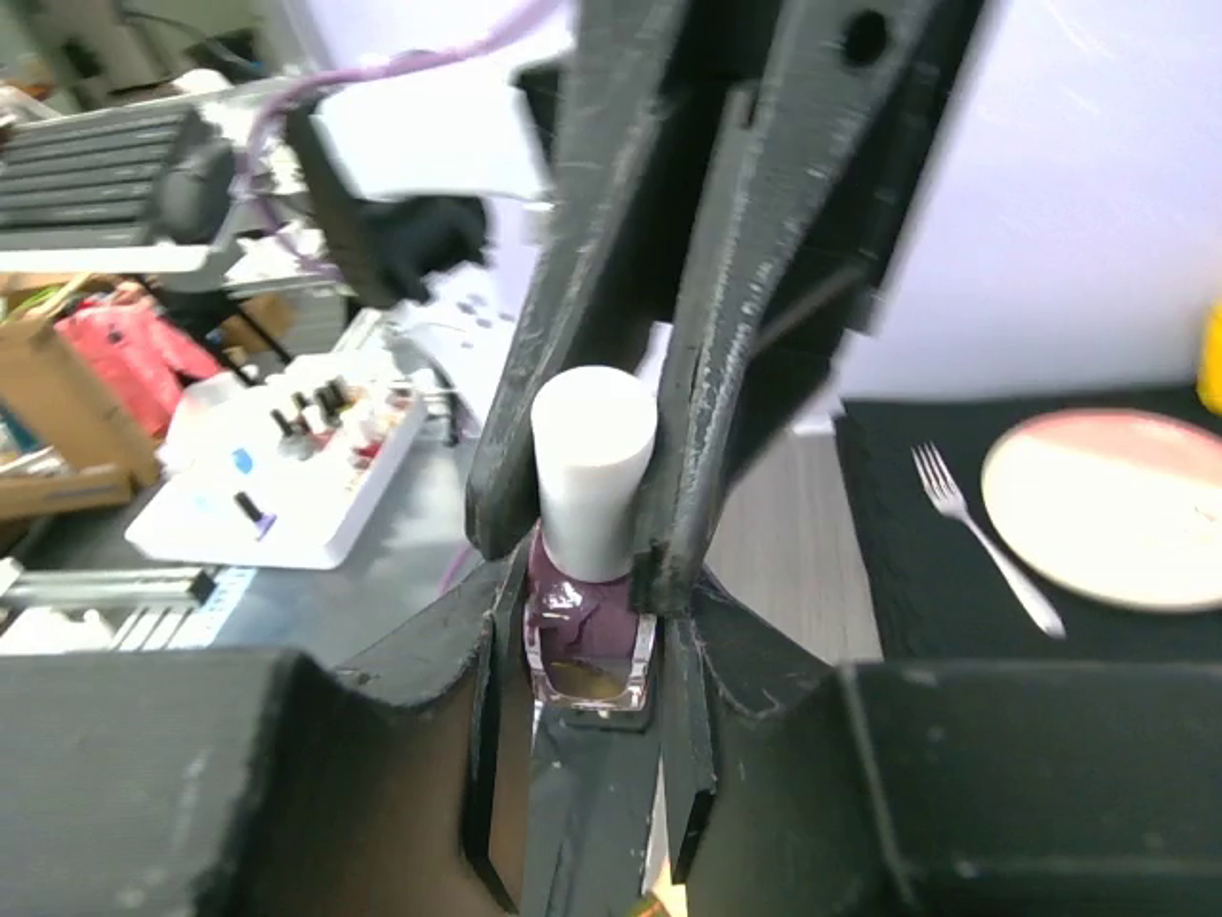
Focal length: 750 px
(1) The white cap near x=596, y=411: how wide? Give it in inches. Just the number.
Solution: 0.5
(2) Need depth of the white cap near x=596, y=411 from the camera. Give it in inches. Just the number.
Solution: 3.8
